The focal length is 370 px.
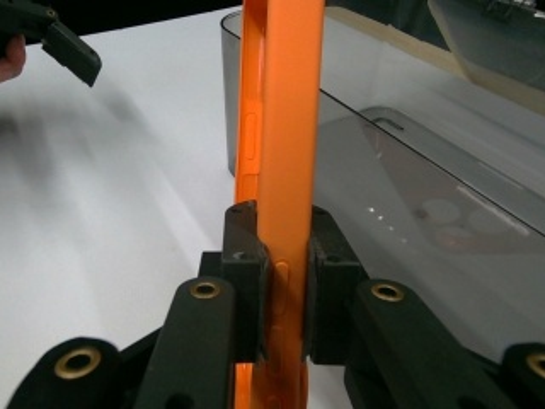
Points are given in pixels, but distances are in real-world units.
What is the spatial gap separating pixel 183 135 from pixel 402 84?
0.19 meters

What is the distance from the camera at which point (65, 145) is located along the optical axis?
27.4cm

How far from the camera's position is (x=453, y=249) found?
12.8 centimetres

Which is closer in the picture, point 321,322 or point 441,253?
point 321,322

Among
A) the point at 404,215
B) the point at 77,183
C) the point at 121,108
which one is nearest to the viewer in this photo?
the point at 404,215

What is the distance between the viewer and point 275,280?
3.27 inches

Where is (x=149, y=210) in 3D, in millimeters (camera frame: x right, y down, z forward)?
(-79, 4, 230)

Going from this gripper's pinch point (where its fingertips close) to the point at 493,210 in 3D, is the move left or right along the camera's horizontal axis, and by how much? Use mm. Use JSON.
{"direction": "right", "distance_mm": 63}

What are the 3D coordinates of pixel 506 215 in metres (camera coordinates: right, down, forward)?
(0.063, 0.003, 0.106)

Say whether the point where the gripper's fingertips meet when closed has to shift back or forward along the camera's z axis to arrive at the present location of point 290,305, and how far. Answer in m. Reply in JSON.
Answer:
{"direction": "back", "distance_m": 0.029}

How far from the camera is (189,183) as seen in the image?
0.822 ft

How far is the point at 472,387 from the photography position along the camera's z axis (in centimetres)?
4.9

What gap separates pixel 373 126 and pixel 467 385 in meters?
0.10

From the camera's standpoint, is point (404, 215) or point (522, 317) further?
point (404, 215)

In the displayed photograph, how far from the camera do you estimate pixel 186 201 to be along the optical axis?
237 millimetres

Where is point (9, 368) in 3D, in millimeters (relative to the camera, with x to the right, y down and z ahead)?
(-119, 74, 155)

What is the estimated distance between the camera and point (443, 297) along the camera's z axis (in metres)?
0.14

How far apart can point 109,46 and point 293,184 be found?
425 millimetres

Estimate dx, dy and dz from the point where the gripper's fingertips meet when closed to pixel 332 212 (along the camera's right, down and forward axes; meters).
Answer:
(0.030, -0.003, 0.064)

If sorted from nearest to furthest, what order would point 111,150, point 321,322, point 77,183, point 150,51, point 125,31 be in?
point 321,322, point 77,183, point 111,150, point 150,51, point 125,31

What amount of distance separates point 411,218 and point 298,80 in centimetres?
8.1

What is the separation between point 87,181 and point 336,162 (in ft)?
0.58

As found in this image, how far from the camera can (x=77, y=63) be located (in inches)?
9.52

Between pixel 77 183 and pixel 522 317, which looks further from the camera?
pixel 77 183

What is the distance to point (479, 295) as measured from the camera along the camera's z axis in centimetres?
12.7

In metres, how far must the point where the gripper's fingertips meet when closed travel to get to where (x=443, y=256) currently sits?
0.06
